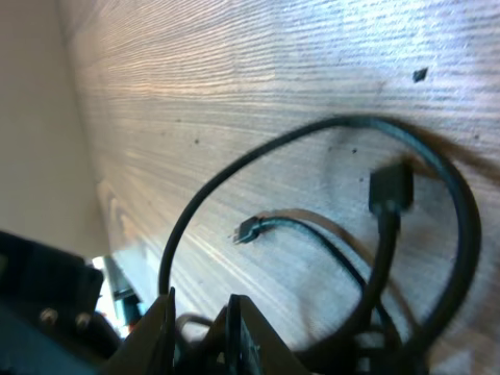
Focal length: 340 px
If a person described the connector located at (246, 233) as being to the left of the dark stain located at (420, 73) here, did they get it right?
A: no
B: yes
B: yes
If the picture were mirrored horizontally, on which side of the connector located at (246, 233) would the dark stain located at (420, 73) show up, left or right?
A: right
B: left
B: left
